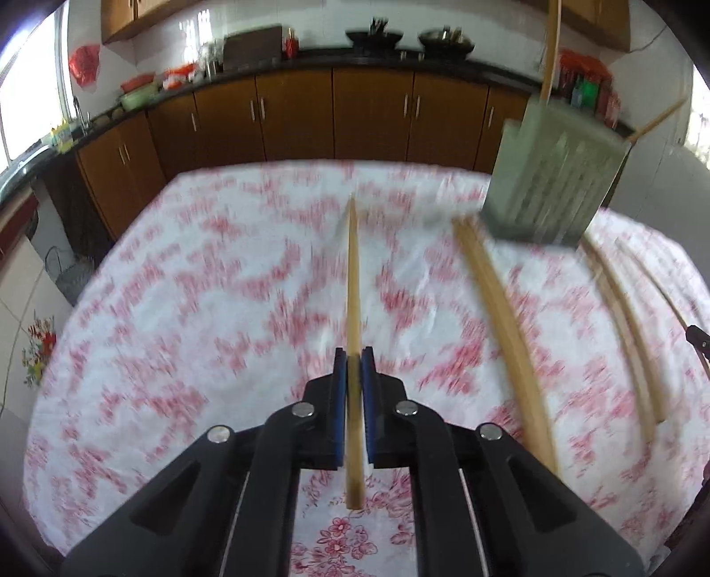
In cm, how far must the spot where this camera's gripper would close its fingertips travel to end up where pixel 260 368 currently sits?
6.1

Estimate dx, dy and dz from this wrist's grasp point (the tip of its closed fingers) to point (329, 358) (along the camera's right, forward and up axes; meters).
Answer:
(-0.014, 0.028, -0.006)

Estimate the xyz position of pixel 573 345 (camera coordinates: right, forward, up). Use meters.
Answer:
(0.172, 0.158, -0.044)

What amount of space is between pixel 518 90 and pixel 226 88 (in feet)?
4.810

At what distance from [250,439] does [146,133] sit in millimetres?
1854

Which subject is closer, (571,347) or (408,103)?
(571,347)

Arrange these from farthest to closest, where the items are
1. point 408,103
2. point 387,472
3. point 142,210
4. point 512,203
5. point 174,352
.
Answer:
point 142,210
point 408,103
point 512,203
point 174,352
point 387,472

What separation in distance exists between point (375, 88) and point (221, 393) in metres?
1.335

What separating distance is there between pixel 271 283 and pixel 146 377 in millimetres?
118

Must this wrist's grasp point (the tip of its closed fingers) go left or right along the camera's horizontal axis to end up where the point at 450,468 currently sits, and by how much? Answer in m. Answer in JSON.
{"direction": "right", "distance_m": 0.023}

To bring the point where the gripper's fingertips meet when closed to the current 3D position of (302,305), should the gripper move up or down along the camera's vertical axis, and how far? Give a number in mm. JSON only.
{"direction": "up", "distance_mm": 24}

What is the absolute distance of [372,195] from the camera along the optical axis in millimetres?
281

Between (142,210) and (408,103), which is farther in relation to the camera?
(142,210)

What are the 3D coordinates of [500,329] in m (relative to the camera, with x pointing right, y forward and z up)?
(0.102, 0.169, -0.027)

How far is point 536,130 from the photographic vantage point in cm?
14.6

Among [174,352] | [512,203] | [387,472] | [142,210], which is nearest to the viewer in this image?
[387,472]

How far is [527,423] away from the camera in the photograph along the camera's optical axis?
0.124 metres

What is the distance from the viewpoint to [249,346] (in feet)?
0.531

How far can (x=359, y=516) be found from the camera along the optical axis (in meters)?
0.099

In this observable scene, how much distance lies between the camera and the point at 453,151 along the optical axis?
1216mm

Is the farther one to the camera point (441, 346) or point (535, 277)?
point (535, 277)

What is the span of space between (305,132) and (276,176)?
1.107m

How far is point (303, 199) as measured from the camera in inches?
10.85

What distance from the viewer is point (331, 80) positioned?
988 millimetres

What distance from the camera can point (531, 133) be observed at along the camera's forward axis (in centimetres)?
15.1

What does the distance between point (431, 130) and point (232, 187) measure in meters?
1.201

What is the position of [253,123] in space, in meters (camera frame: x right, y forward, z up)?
(-0.515, 1.152, 0.858)
